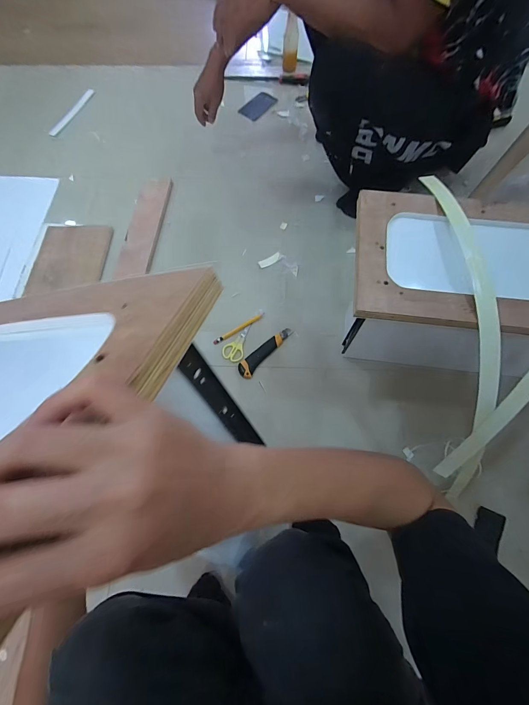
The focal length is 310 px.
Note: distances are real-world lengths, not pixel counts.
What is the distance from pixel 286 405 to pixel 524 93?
135.0 centimetres

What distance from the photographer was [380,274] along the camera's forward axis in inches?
19.73

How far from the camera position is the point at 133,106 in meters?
1.039

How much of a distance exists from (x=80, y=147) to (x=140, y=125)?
222 mm

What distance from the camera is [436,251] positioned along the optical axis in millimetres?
516

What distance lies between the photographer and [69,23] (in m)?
1.248

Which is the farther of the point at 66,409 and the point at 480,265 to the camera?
the point at 480,265

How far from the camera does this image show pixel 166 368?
18.4 cm

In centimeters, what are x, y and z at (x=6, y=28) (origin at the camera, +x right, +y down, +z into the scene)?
(-99.7, -125.2, 120.9)

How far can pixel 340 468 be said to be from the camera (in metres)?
0.248

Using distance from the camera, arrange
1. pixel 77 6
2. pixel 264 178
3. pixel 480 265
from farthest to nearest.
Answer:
1. pixel 77 6
2. pixel 264 178
3. pixel 480 265

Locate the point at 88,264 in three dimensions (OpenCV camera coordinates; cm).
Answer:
(-48.2, -24.0, 85.6)

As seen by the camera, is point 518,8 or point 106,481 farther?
point 518,8

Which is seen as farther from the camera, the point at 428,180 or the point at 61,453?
the point at 428,180

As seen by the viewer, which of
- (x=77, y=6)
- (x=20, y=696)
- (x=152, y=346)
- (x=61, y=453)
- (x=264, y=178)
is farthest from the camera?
(x=77, y=6)

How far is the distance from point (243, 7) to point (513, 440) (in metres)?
0.988

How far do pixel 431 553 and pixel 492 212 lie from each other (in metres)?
0.554

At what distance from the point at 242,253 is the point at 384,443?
60.4 centimetres

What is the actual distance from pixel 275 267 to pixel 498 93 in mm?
595

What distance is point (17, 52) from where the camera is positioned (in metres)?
1.220

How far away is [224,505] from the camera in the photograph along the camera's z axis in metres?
0.166

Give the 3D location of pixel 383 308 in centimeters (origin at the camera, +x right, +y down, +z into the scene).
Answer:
(18.1, -6.7, 47.6)

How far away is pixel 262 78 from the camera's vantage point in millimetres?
1113
